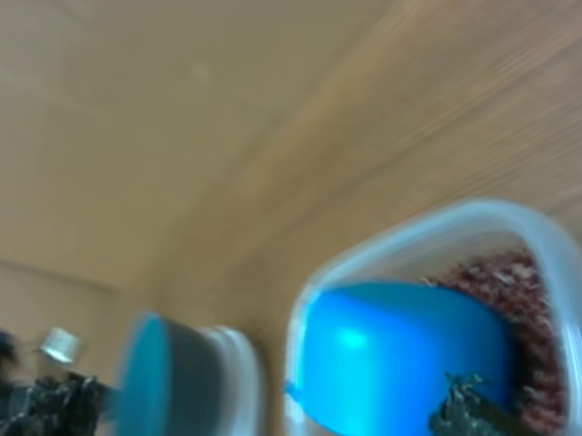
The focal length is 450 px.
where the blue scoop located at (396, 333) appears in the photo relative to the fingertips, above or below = above
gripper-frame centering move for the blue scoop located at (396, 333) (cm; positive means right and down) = (+4.6, +3.1)
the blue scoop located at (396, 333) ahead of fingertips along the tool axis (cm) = 6.8
